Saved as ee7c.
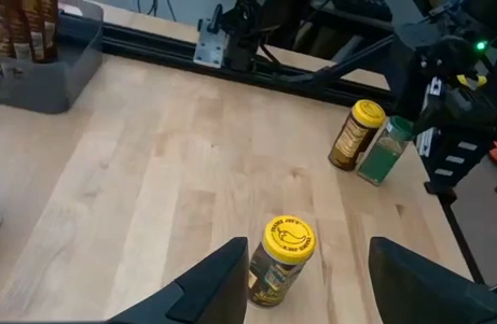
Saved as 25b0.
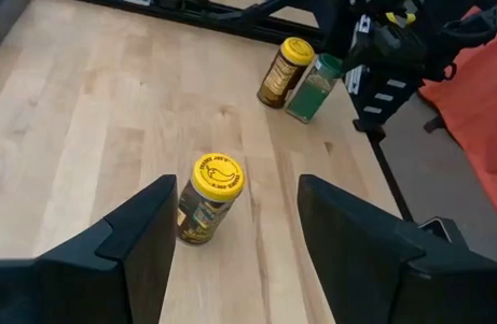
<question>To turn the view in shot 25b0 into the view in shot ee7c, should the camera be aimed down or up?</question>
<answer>up</answer>
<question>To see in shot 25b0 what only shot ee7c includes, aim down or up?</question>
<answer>up</answer>
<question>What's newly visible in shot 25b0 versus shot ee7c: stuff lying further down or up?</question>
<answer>down</answer>
